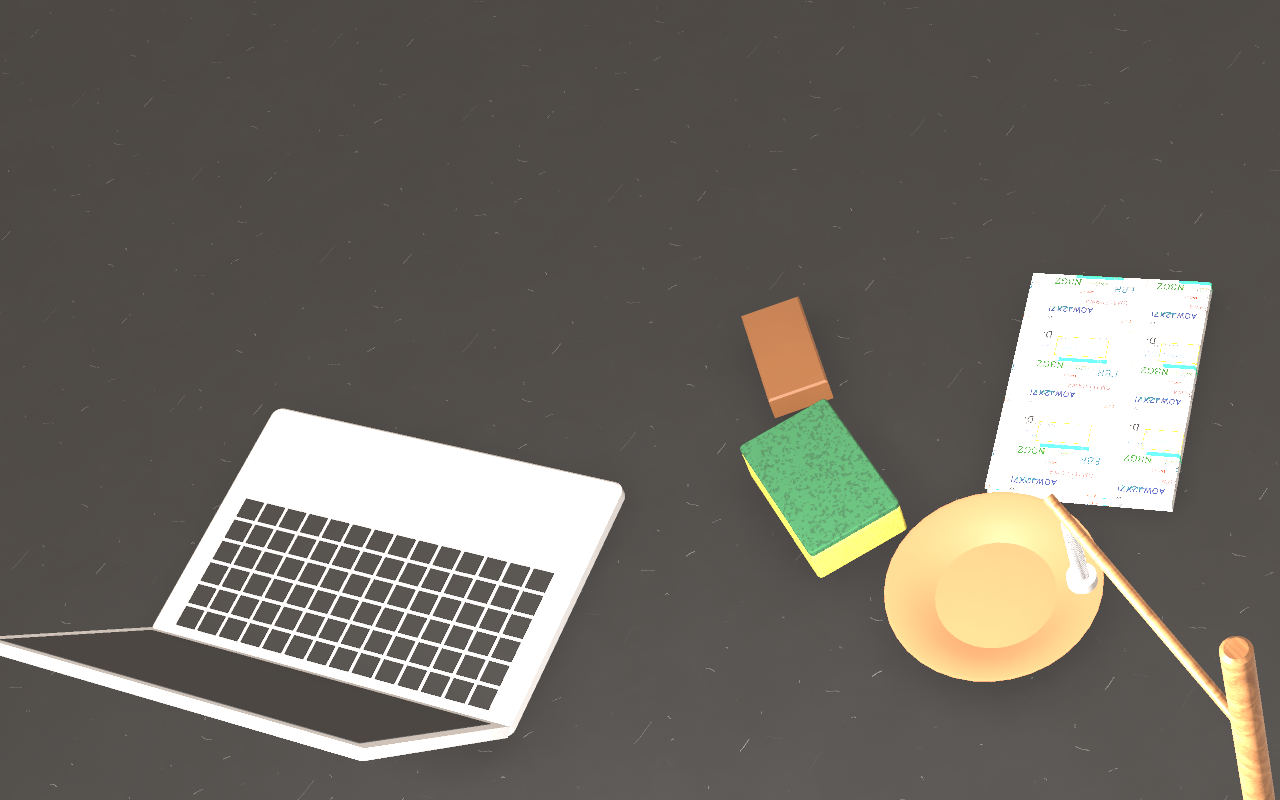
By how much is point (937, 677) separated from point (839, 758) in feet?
0.28

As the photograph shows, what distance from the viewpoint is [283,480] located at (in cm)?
185.0

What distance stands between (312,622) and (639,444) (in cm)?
26.6

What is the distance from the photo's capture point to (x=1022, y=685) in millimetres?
1603

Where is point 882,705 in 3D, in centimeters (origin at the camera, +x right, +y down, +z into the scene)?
(15.8, 19.9, 162.1)

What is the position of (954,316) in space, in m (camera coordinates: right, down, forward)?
(0.226, -0.060, 1.787)

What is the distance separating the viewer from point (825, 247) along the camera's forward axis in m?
1.86

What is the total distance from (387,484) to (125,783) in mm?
282

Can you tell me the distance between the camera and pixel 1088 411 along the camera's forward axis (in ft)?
5.57

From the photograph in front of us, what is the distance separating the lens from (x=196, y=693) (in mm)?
1580

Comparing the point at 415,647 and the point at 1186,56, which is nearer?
the point at 415,647

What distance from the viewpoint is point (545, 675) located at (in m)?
1.70

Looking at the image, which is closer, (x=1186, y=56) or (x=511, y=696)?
(x=511, y=696)

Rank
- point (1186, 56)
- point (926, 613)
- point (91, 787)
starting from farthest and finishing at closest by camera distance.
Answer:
point (1186, 56) → point (91, 787) → point (926, 613)

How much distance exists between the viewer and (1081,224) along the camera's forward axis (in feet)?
5.92

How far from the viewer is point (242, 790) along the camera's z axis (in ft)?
5.63

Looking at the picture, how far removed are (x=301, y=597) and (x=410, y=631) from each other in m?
0.10
